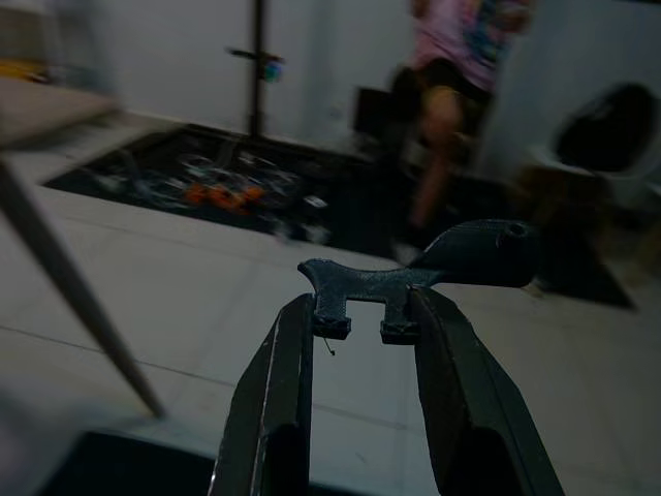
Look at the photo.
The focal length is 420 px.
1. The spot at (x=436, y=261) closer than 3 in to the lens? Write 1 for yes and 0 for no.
0
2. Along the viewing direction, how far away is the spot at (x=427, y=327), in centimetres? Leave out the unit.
9.3
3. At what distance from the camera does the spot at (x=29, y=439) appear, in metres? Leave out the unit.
0.881
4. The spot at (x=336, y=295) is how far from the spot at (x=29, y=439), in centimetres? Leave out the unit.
106.7
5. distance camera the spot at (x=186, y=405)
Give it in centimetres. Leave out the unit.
97.9
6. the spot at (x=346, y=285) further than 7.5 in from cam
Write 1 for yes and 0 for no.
0
